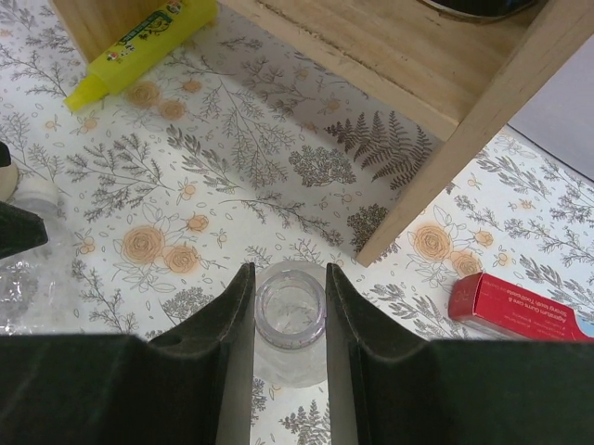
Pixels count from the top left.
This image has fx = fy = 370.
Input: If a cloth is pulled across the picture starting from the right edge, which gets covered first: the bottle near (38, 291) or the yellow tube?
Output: The yellow tube
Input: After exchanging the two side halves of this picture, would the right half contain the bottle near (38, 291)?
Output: Yes
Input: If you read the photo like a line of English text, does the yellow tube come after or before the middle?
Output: Before
